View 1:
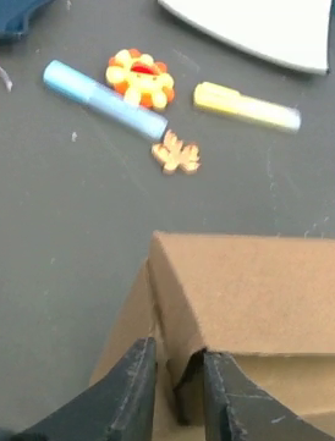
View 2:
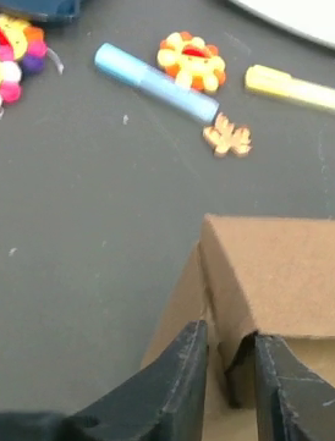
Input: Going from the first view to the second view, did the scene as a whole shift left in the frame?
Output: No
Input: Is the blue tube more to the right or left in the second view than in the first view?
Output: Right
